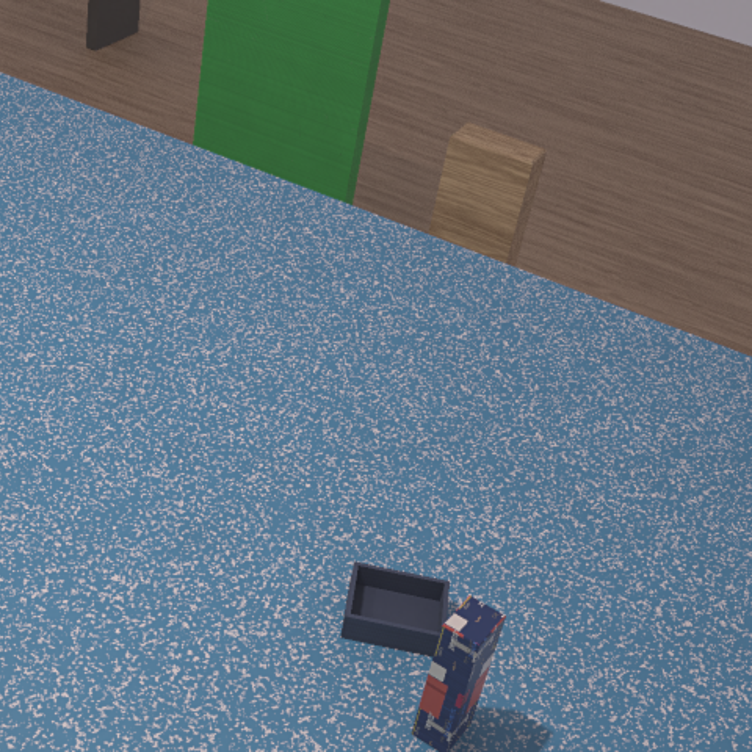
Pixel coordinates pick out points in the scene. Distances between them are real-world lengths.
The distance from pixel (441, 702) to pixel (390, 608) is 5.1 inches.
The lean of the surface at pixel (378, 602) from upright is 90°.
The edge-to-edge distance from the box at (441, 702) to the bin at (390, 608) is 1.7 inches.
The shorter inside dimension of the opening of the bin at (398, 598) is 2.0 inches.
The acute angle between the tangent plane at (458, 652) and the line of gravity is 0°.
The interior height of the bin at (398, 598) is 0.7 inches.
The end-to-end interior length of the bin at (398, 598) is 2.6 inches.
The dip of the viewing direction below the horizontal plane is 34°.
